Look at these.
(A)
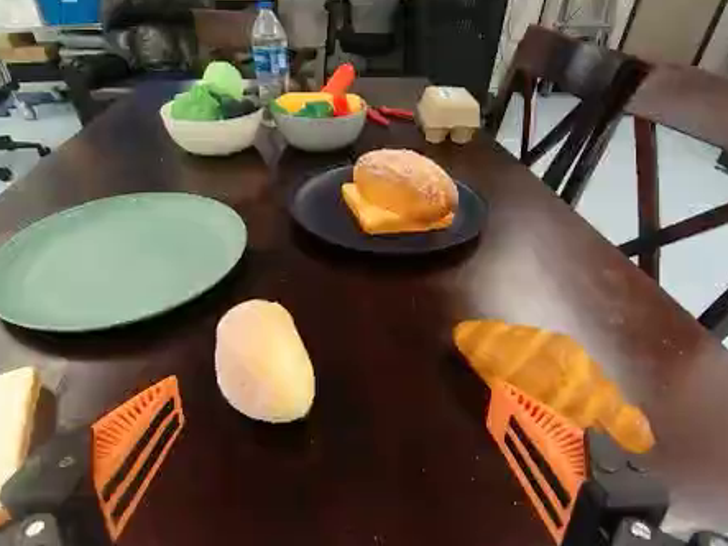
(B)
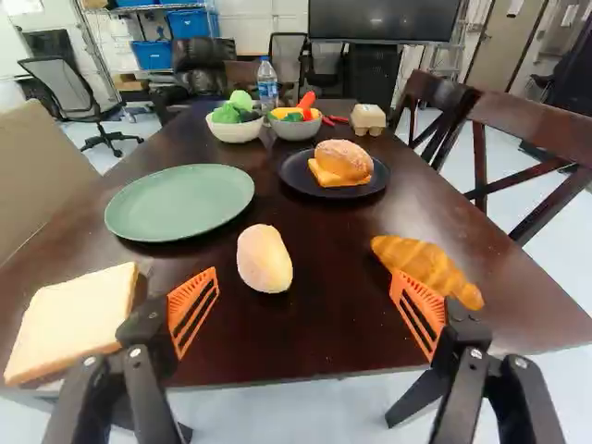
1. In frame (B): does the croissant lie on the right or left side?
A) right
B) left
A
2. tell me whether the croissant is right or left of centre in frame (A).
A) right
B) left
A
